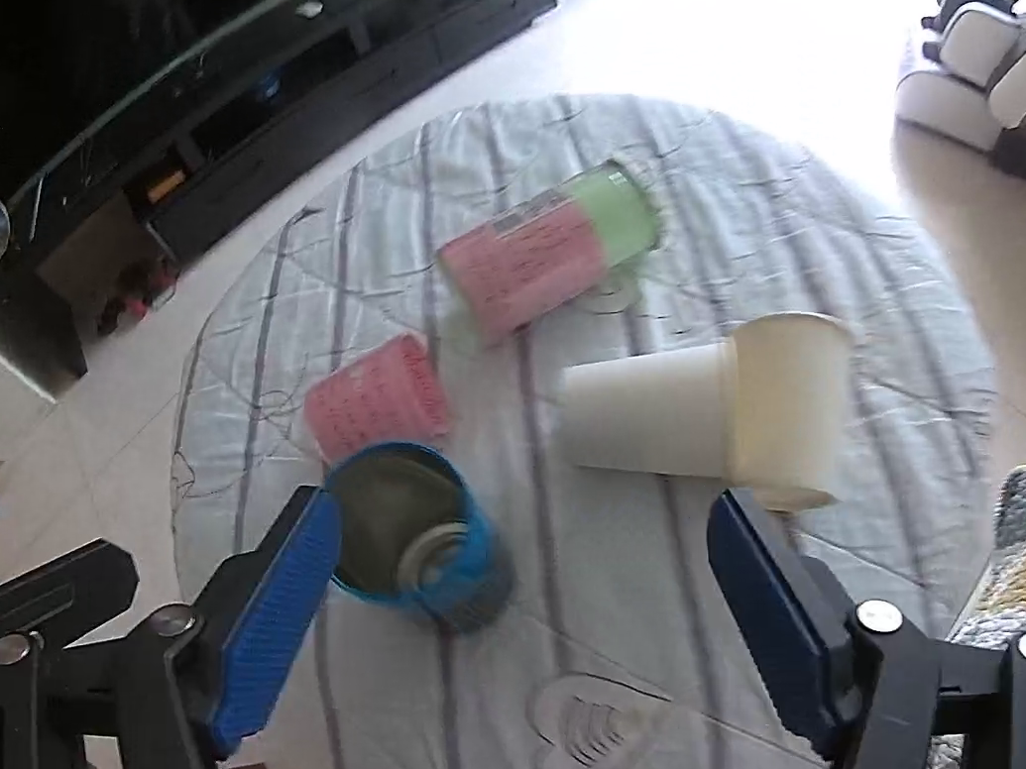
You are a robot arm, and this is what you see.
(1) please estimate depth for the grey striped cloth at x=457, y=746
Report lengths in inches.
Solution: 10 inches.
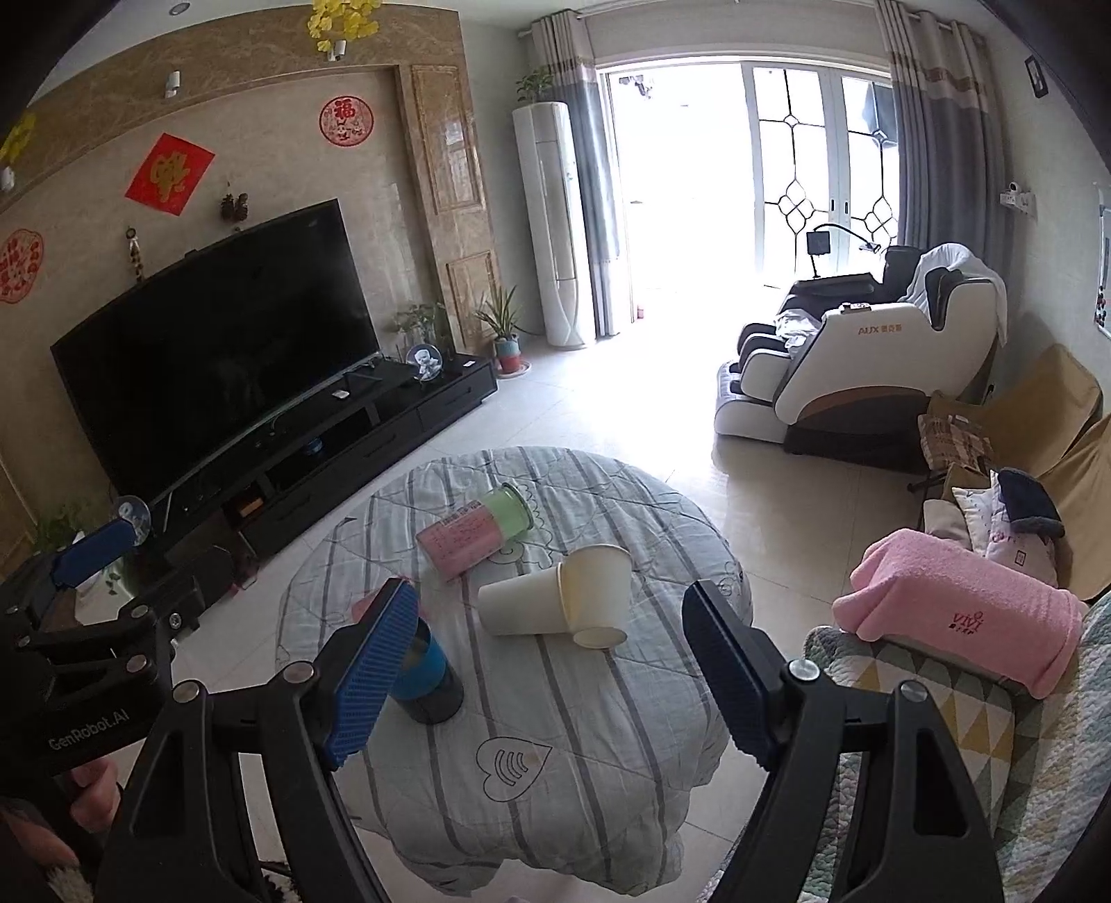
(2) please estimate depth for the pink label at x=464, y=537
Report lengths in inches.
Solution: 19 inches.
